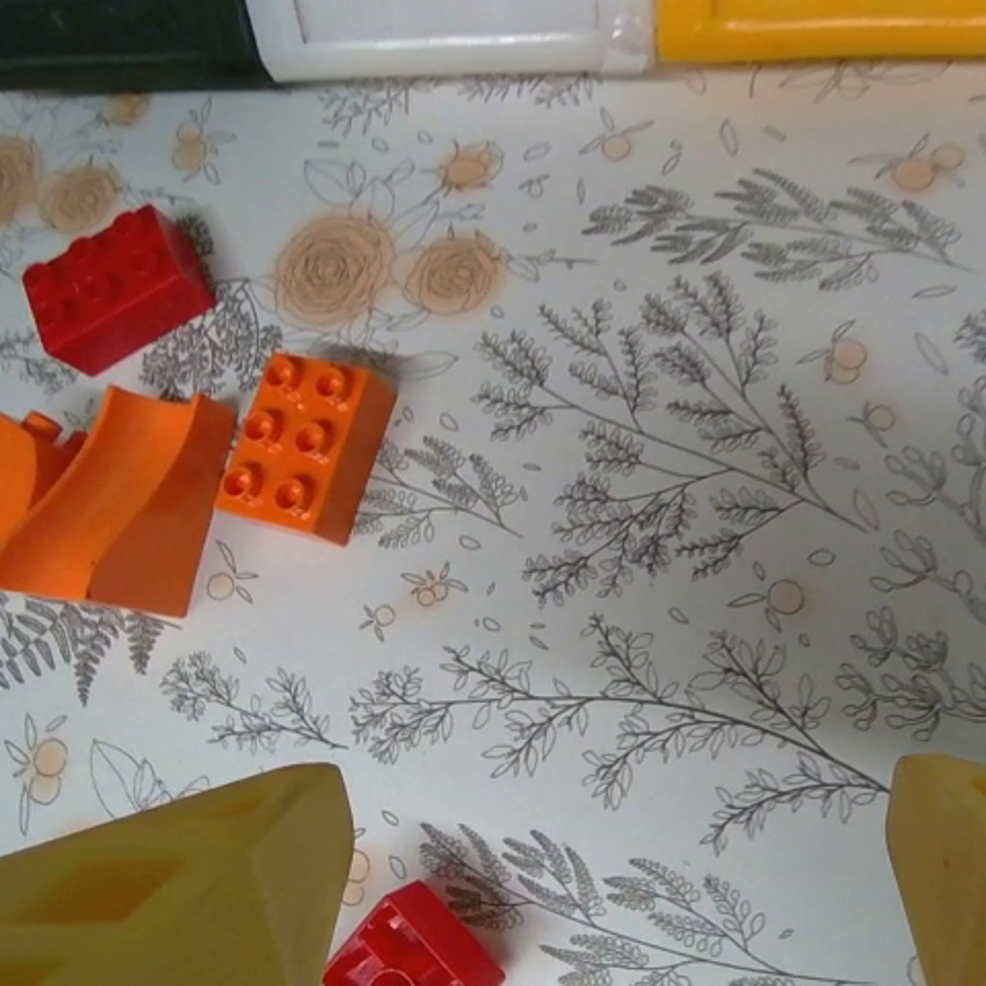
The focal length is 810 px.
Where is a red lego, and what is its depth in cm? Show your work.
Location: (126, 282)
Opposite edges: (40, 333), (191, 246)
Size in pixels = √((191 - 40)² + (333 - 246)²) = 174 px
Real size ≈ 5.2 cm
Depth = focal length × real size / size in pixels = 810 × 5.2 / 174 = 24.2 cm
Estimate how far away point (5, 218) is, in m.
0.284
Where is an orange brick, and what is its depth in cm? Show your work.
Location: (319, 420)
Opposite edges: (280, 525), (334, 363)
Size in pixels = √((334 - 280)² + (525 - 363)²) = 171 px
Real size ≈ 4.6 cm
Depth = focal length × real size / size in pixels = 810 × 4.6 / 171 = 21.8 cm
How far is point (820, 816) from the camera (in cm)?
19.1
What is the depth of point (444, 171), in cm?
25.9
